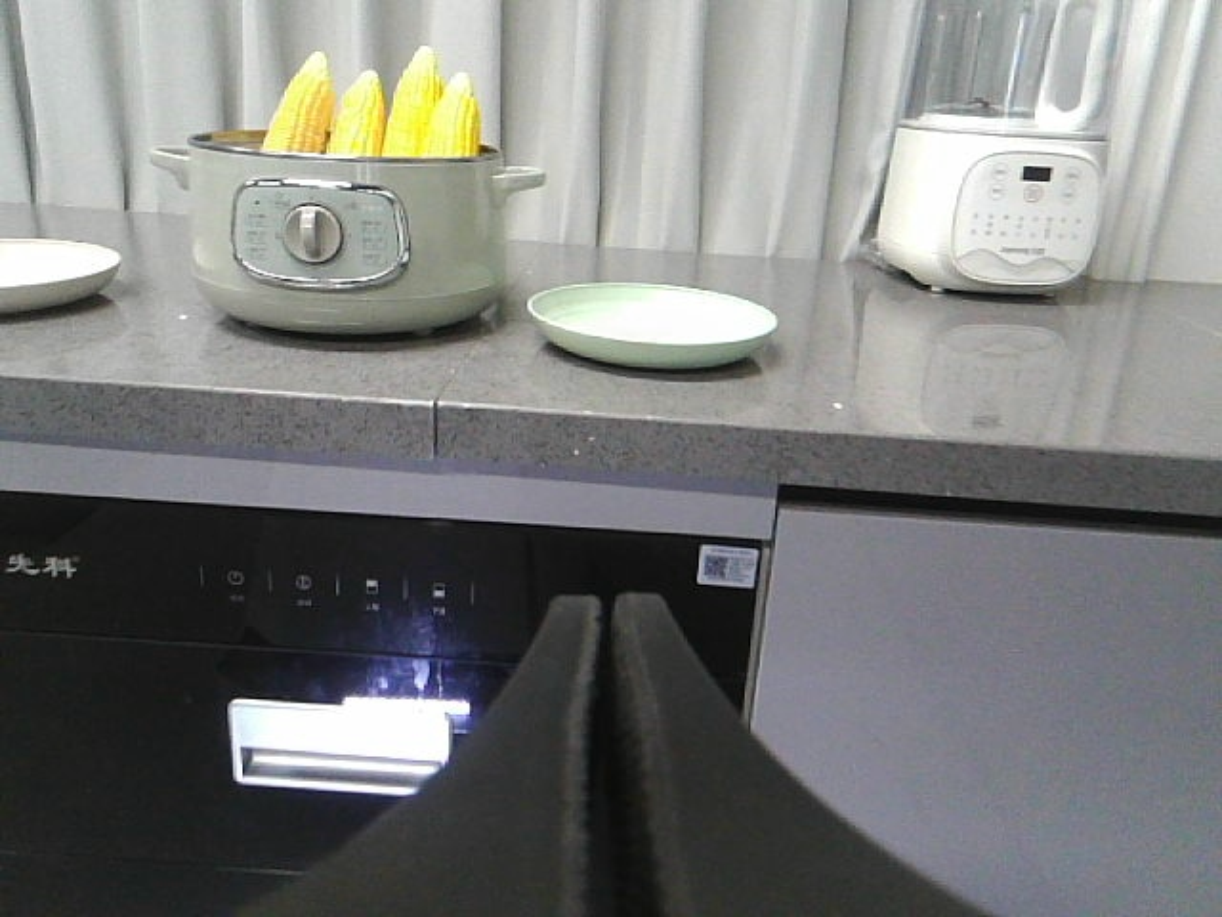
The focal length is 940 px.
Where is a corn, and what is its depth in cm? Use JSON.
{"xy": [308, 104], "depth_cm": 79.6}
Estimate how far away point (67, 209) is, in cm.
118.7
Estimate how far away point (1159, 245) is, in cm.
117.1
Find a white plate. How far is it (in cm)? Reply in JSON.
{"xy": [646, 325], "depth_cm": 78.8}
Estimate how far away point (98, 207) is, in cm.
121.6
